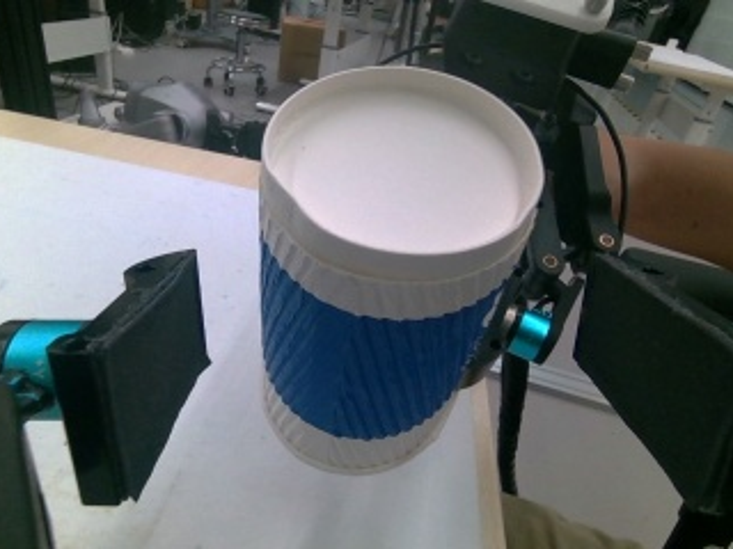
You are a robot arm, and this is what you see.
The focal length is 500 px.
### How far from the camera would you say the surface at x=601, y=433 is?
118.3 cm.

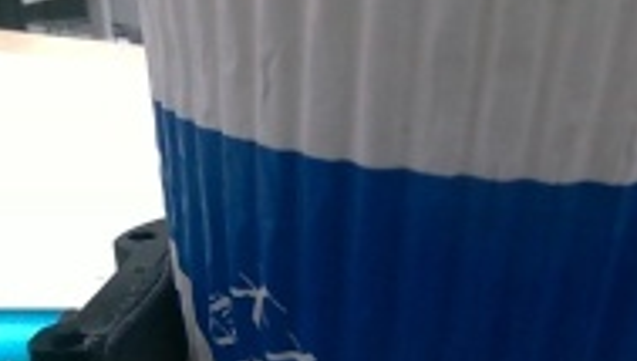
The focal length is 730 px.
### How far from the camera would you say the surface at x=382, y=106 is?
5.3 cm.

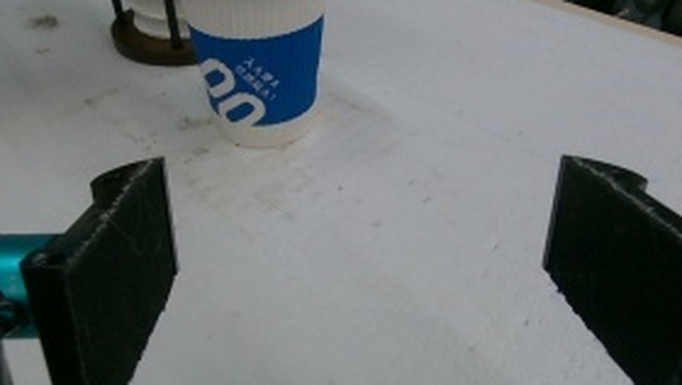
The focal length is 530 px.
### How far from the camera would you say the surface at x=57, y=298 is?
6.7 cm.

